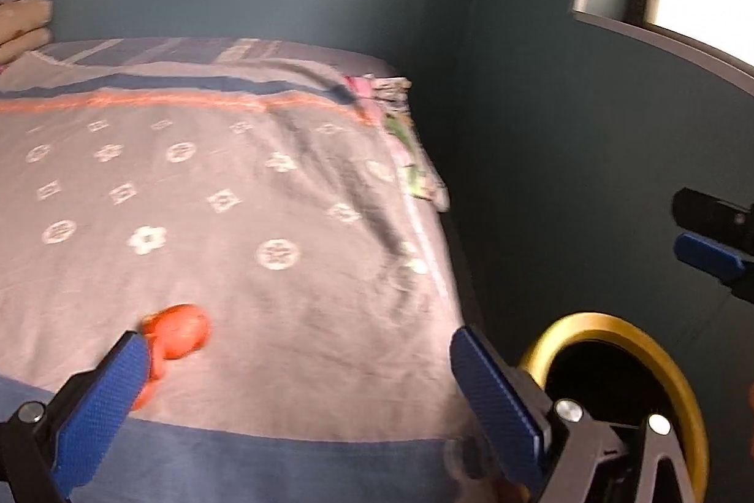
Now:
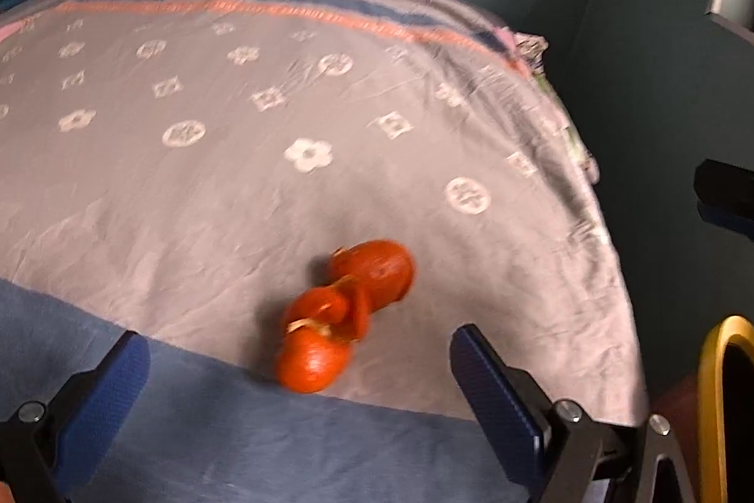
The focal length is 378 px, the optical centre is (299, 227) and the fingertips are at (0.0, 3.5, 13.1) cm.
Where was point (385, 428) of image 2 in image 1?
[182, 441]
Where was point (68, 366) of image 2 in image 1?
out of view
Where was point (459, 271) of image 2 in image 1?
[258, 320]
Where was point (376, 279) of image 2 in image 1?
[172, 335]
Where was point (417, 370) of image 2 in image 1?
[209, 399]
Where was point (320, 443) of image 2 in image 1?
[136, 451]
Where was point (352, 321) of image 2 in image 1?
[153, 367]
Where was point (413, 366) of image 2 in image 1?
[206, 396]
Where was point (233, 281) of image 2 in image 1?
[84, 344]
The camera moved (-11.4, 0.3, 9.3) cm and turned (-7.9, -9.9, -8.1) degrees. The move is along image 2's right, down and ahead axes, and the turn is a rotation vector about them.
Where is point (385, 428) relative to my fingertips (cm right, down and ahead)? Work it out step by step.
Same point in image 1: (182, 441)
Lens distortion: too large to triangulate
Estimated depth ≈ 19.0 cm
Right of the camera ≈ 4.9 cm
Down from the camera ≈ 11.5 cm
From the fingertips = (right, down, depth) - fingertips = (4.9, 11.5, 19.0) - (0.0, 3.5, 13.1) = (4.9, 8.0, 5.9) cm
Between the fingers? no
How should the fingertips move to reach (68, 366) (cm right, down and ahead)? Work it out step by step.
Same point in image 1: out of view, so can't triangulate
Estimated depth ≈ 19.2 cm
Right of the camera ≈ -14.5 cm
Down from the camera ≈ 8.7 cm
From the fingertips = (right, down, depth) - fingertips = (-14.5, 8.7, 19.2) - (0.0, 3.5, 13.1) = (-14.5, 5.2, 6.1) cm
Between the fingers? no
